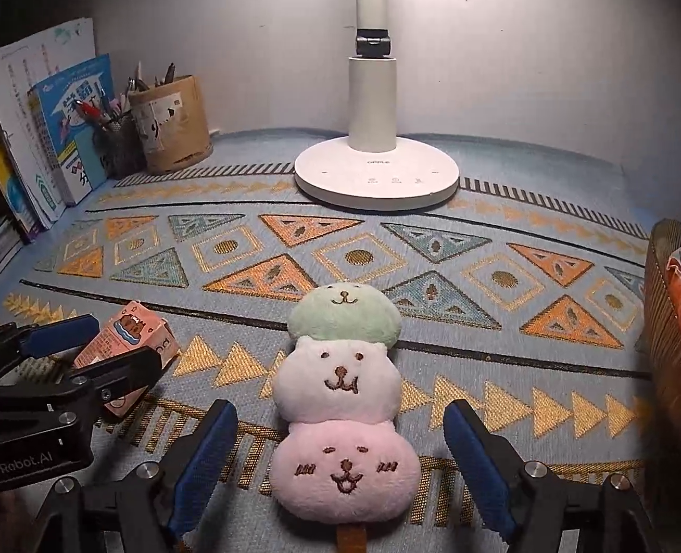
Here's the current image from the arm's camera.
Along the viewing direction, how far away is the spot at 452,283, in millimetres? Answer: 195 millimetres
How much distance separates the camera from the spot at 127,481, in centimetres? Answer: 5.6 centimetres
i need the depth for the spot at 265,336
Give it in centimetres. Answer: 16.9 centimetres
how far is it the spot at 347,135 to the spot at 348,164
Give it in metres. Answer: 0.117 metres
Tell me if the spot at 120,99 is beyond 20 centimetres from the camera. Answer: yes
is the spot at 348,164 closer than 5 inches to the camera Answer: no
